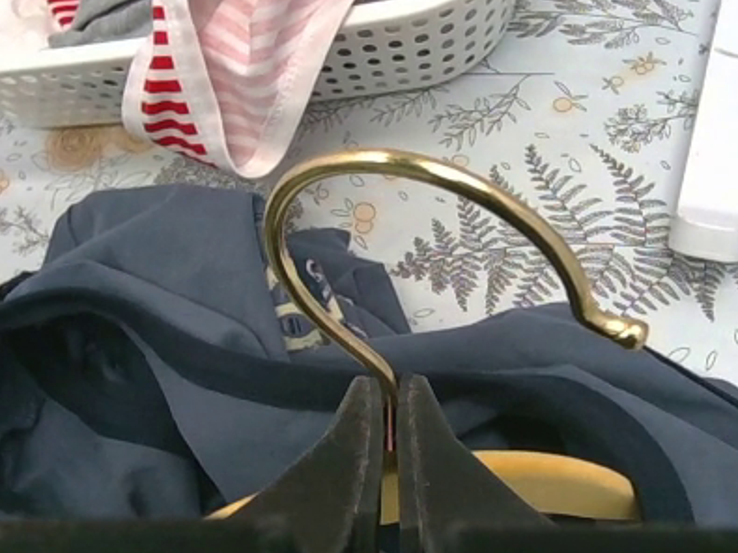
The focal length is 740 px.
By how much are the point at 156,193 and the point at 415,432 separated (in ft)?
0.77

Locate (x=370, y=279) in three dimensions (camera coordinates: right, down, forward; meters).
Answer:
(0.001, 0.001, 0.313)

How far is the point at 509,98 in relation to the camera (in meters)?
0.36

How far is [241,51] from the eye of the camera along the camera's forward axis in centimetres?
28.5

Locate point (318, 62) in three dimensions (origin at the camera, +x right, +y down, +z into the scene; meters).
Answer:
(-0.019, -0.082, 0.287)

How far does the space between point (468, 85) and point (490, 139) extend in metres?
0.03

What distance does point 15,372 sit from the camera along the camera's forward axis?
288 mm

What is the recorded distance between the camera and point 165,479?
0.28 meters

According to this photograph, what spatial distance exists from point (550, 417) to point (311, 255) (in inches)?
5.26

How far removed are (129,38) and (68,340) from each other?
0.14 metres

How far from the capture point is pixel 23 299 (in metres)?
0.28

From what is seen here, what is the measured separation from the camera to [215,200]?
0.980ft

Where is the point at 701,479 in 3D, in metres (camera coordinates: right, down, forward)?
(0.088, 0.053, 0.187)

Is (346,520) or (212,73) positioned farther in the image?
(212,73)

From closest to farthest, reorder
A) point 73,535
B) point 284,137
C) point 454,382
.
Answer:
point 73,535, point 454,382, point 284,137

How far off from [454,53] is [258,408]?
185mm

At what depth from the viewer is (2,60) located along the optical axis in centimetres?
32.7

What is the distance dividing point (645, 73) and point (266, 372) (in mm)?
231

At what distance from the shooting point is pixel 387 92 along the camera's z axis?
0.38 meters

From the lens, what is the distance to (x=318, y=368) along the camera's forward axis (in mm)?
242

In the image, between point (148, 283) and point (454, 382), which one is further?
point (148, 283)

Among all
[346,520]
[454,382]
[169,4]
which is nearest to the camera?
[346,520]

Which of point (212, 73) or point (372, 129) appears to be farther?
point (372, 129)
